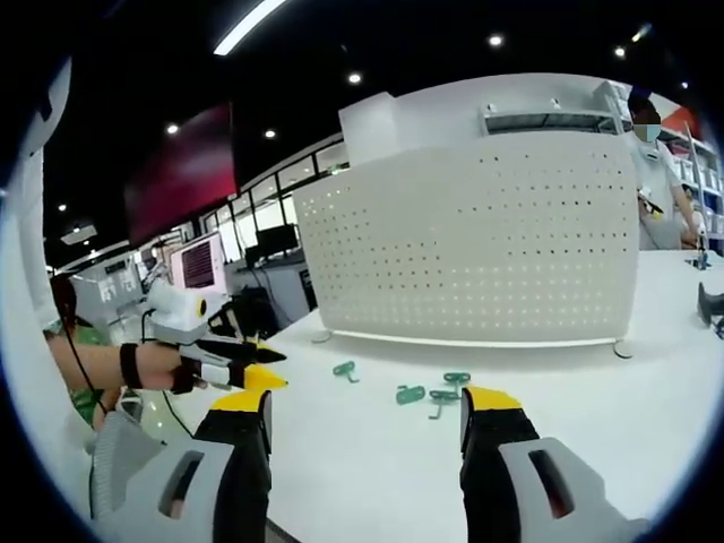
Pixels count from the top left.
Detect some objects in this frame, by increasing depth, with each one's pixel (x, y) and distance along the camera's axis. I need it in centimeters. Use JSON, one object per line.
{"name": "green plastic hook", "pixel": [439, 397], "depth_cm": 31.1}
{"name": "green plastic hook", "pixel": [405, 395], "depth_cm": 32.2}
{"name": "green plastic hook", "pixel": [457, 379], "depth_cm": 33.1}
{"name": "white pegboard", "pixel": [507, 238], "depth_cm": 33.5}
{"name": "green plastic hook", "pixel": [344, 369], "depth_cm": 43.0}
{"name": "computer monitor", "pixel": [198, 264], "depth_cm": 72.2}
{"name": "computer monitor", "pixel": [252, 255], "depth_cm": 274.9}
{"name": "computer monitor", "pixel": [272, 241], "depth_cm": 285.2}

